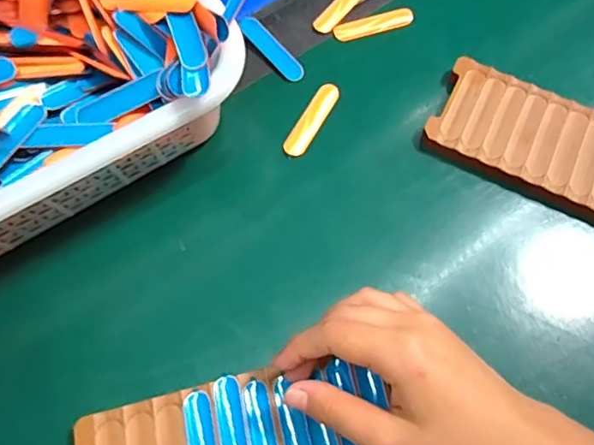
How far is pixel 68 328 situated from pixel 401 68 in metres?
0.285

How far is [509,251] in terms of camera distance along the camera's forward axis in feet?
1.134

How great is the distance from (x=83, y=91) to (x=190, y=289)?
136 mm

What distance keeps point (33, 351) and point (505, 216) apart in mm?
307

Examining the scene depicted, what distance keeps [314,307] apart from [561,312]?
15.9 centimetres

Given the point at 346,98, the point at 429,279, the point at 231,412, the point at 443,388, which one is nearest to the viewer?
the point at 443,388

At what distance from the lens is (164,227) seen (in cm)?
37.0

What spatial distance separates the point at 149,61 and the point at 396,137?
168 mm

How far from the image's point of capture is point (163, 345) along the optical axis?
1.133 ft

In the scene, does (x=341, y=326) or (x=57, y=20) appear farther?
(x=57, y=20)

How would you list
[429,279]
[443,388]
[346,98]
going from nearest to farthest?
[443,388], [429,279], [346,98]

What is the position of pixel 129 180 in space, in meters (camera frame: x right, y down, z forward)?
(-0.103, -0.028, 0.363)

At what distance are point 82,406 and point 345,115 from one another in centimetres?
24.4

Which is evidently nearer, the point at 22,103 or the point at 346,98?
the point at 22,103

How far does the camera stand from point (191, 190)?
37.8 cm

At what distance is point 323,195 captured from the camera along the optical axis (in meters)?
0.368

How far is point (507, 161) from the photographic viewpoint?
1.148ft

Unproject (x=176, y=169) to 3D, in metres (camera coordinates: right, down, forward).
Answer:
(-0.079, -0.038, 0.384)

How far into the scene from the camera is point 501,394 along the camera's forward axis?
25.7 cm

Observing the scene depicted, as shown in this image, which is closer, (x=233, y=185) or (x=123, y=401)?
(x=123, y=401)

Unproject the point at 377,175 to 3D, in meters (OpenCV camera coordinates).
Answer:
(0.057, -0.033, 0.366)

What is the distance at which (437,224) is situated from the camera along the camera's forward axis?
1.166 ft

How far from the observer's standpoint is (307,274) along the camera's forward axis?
35.0 centimetres
